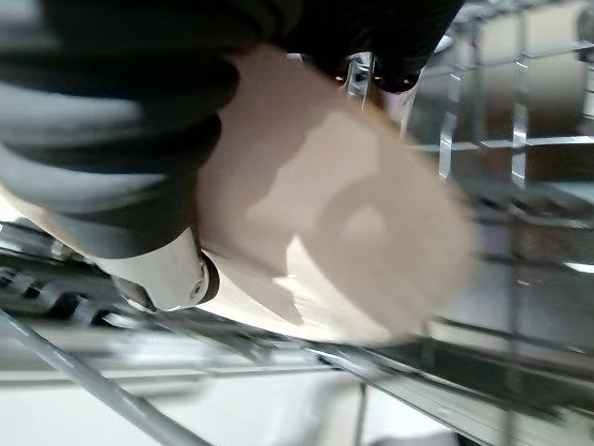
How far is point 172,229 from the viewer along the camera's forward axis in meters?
0.075

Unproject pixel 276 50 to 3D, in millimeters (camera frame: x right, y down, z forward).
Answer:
(-5, -38, 77)

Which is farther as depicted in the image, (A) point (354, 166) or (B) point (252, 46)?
(A) point (354, 166)

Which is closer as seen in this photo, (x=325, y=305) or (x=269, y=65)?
(x=269, y=65)

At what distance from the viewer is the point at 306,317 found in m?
0.132

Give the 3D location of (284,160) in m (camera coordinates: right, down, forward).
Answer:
(-0.003, -0.016, 0.086)

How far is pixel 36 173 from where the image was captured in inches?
2.23

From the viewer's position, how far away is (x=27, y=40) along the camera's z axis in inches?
1.67

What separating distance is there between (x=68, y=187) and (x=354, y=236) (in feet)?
0.230

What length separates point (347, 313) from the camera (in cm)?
12.2

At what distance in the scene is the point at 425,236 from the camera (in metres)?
0.110

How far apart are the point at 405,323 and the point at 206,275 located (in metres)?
0.076

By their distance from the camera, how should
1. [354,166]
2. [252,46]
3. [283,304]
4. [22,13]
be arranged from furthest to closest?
[283,304] → [354,166] → [252,46] → [22,13]

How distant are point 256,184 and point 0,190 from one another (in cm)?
5.2

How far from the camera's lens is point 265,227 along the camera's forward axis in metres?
0.093

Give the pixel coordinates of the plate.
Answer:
(350, 240)

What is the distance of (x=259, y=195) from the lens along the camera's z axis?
89 mm

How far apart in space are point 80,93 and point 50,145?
1.1 cm
